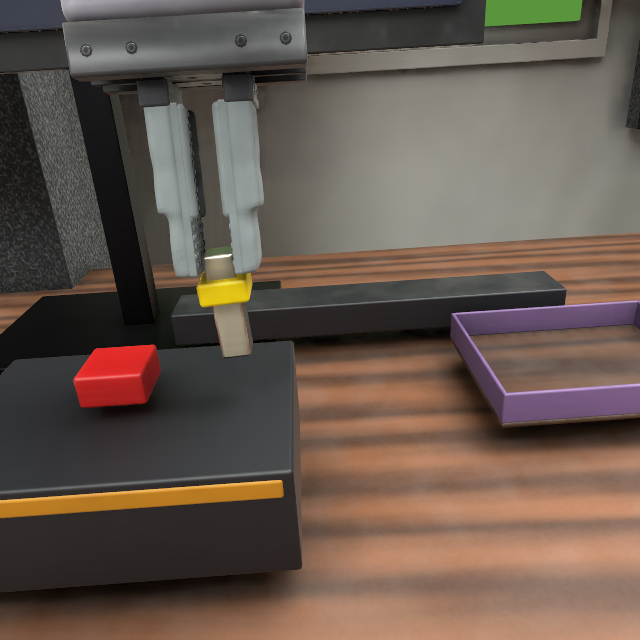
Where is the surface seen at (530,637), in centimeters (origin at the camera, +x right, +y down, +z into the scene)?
(9.5, 14.3, 25.1)

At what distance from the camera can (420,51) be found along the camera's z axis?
961mm

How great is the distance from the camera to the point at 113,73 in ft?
0.728

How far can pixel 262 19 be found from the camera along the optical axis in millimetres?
219

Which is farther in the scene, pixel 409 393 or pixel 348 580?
pixel 409 393

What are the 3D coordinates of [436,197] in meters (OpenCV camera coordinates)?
(0.228, -0.239, 1.087)

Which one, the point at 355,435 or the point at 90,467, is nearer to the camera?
the point at 90,467

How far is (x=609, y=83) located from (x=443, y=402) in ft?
2.894

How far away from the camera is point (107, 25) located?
217 millimetres

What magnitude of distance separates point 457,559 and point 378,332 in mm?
278

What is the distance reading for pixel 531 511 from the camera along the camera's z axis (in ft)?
1.050

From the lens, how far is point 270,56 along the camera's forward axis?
0.728 ft

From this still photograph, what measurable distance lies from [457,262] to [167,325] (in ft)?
1.245

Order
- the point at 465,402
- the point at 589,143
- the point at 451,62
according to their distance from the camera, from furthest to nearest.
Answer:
the point at 589,143 → the point at 451,62 → the point at 465,402

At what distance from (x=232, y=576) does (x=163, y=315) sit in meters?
0.339

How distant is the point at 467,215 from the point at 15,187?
0.793 meters

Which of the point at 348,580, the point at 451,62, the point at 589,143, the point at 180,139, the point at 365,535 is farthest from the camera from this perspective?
the point at 589,143

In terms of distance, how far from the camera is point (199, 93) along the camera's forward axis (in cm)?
99.2

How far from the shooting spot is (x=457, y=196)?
3.569ft

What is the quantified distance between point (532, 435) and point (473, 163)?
79.1cm

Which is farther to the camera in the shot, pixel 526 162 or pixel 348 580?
pixel 526 162

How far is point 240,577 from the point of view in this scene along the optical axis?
289 mm

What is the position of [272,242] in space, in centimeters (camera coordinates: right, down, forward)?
(-9.5, -15.5, 111.0)
